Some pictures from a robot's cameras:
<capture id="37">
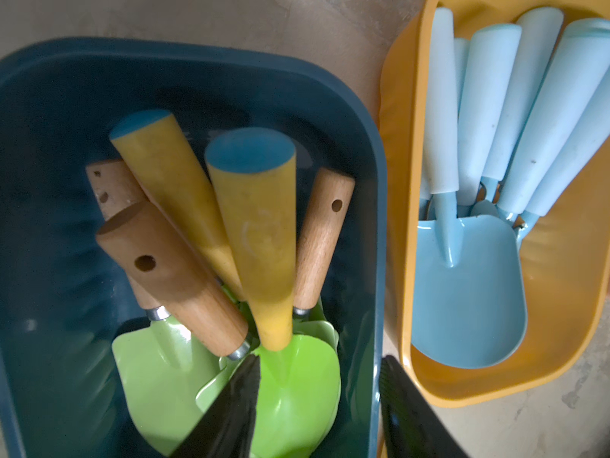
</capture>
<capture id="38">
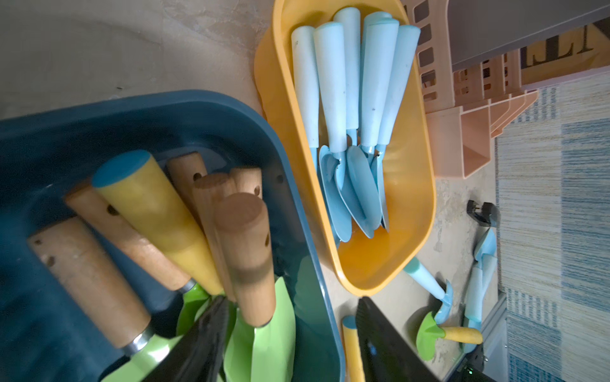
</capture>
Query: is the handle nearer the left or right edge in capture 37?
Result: left
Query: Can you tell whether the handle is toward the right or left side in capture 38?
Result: left
